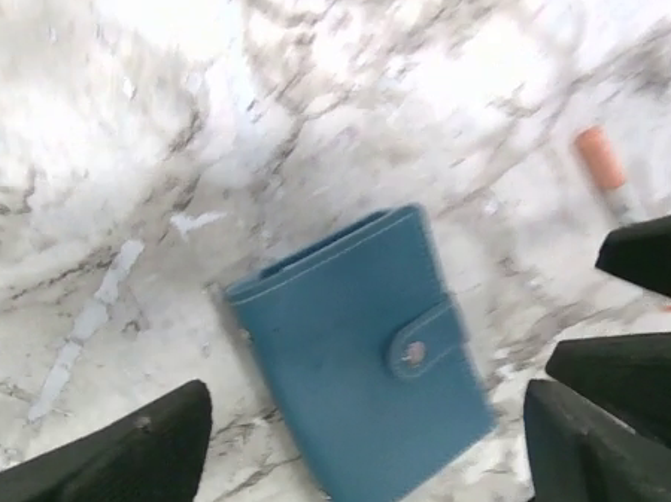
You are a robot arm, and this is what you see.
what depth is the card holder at Approx. 23.0 cm
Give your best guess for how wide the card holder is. Approx. 7.9 cm
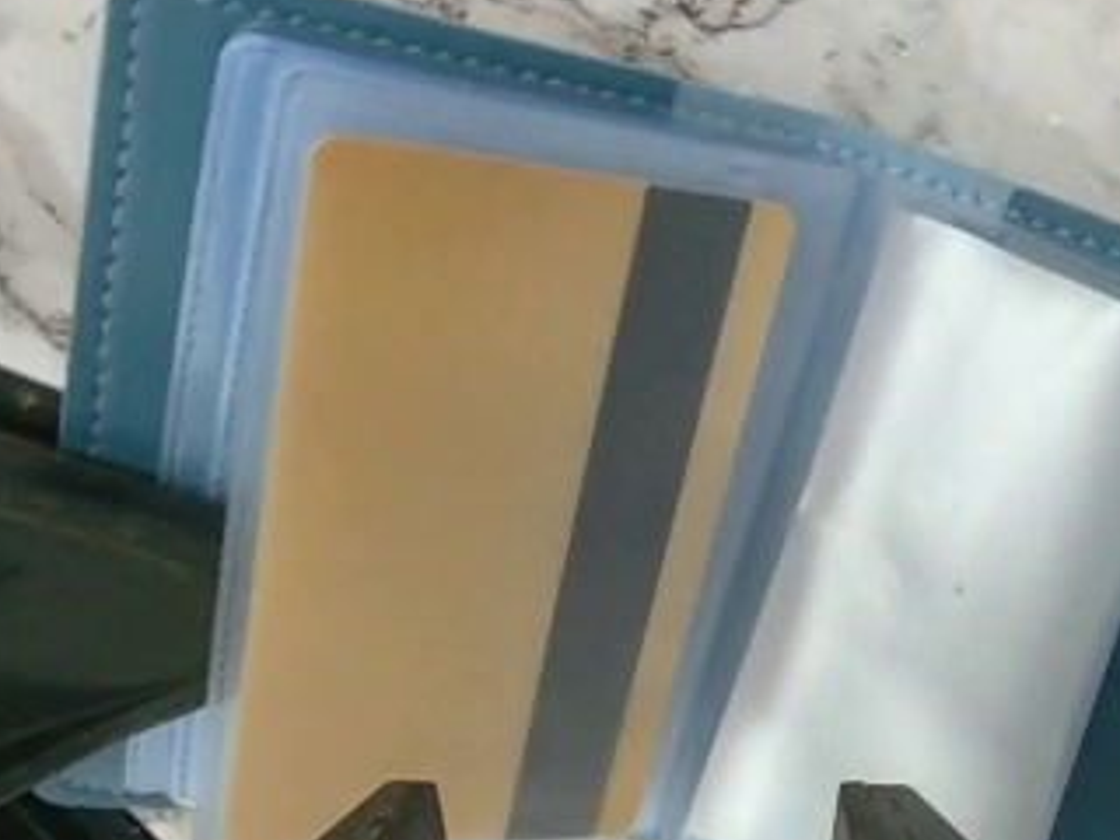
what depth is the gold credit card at Approx. 15.7 cm
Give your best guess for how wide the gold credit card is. Approx. 5.1 cm
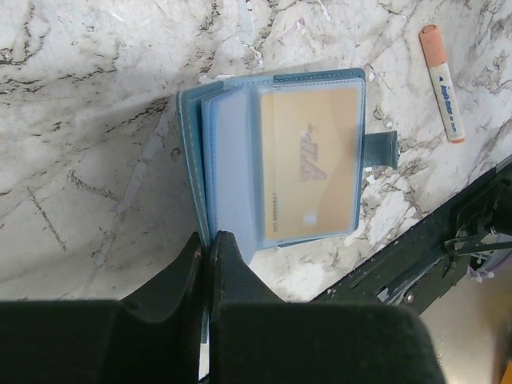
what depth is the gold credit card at Approx. 18.4 cm
